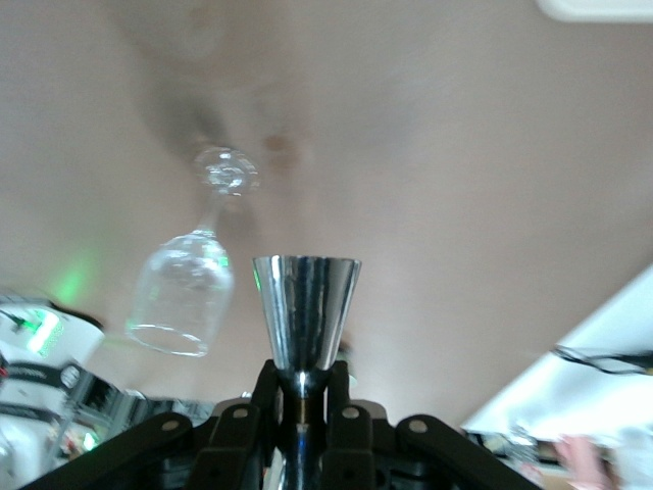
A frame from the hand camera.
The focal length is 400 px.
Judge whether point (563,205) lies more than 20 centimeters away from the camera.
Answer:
yes
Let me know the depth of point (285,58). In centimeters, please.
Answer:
31.6
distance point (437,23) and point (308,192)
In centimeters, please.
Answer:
21.5
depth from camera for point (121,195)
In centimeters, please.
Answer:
48.6
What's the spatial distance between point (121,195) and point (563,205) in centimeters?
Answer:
50.9
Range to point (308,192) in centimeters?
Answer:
44.3
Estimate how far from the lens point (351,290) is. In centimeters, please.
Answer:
15.0
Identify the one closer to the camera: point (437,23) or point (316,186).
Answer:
point (437,23)
